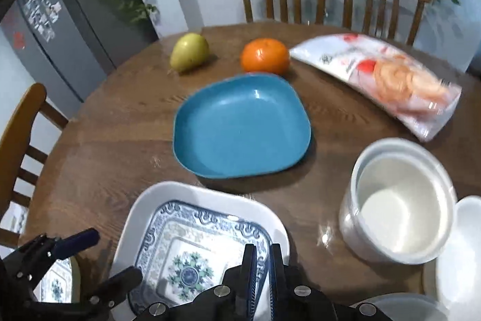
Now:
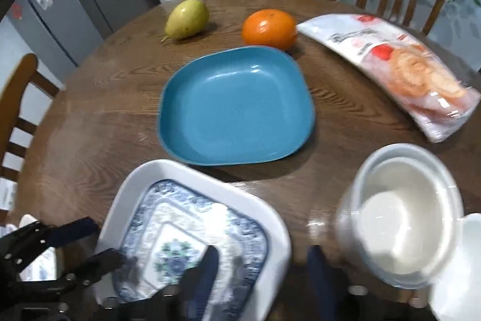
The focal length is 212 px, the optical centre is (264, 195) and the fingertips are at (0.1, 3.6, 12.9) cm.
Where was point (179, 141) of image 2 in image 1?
[193, 160]
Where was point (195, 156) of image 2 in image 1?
[208, 172]
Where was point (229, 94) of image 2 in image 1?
[234, 118]
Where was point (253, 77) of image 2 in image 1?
[255, 101]
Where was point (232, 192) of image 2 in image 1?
[238, 202]
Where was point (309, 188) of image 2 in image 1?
[313, 194]
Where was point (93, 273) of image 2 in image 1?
[115, 293]
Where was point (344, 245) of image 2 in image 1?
[350, 240]
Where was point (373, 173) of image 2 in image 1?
[366, 171]
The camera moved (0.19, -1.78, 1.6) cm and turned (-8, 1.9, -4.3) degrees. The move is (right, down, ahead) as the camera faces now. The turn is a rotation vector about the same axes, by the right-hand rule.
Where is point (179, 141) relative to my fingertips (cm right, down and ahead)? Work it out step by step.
Match in image 1: (193, 160)
Lens distortion: too large to triangulate
Estimated depth ≈ 17.2 cm
Right of the camera ≈ -7.5 cm
Down from the camera ≈ -4.8 cm
From the fingertips = (right, down, depth) − fingertips = (-7.5, -4.8, 17.2) − (0.1, 3.6, 12.9) = (-7.6, -8.4, 4.3) cm
If I closed now, would that point be between the fingertips? no
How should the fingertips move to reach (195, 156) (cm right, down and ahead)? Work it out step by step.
Match in image 1: (208, 172)
Lens distortion: too large to triangulate
Estimated depth ≈ 16.9 cm
Right of the camera ≈ -5.8 cm
Down from the camera ≈ -3.3 cm
From the fingertips = (right, down, depth) − fingertips = (-5.8, -3.3, 16.9) − (0.1, 3.6, 12.9) = (-5.9, -6.9, 4.0) cm
If I closed now, would that point be between the fingertips? no
